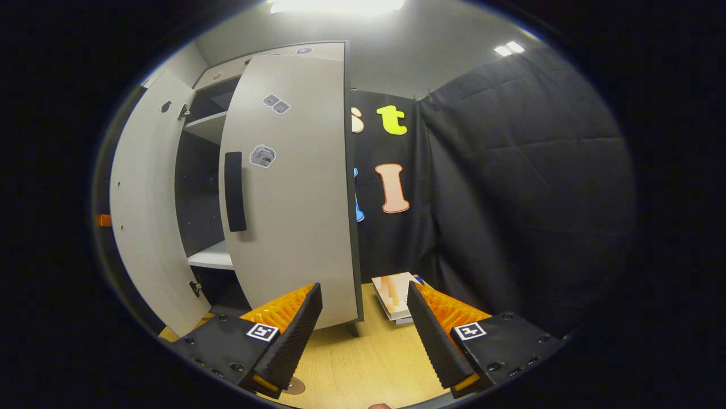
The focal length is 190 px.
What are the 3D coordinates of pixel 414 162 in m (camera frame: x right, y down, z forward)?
(0.325, -0.326, 1.075)

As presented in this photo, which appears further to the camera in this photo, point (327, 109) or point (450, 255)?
point (450, 255)

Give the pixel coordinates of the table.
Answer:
(363,363)

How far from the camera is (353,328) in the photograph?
20.24 inches

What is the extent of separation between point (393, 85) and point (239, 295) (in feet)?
5.708

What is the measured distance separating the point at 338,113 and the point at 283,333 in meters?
0.436

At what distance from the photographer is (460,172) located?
86.8 cm

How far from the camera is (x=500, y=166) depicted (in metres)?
0.634

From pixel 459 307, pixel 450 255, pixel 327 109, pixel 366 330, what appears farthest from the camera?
pixel 450 255

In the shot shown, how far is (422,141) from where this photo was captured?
107.2cm

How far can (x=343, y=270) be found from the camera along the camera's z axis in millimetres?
405

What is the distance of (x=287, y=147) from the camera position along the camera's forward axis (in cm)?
32.3

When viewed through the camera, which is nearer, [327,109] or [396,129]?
[327,109]

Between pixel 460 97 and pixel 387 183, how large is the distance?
0.758m

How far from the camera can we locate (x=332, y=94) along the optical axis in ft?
1.134

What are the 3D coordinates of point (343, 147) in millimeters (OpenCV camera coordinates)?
(-42, -152, 377)

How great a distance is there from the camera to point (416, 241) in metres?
1.065

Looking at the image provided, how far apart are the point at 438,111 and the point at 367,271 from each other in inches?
47.20

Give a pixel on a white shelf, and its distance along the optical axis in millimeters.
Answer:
(212,258), 382 millimeters
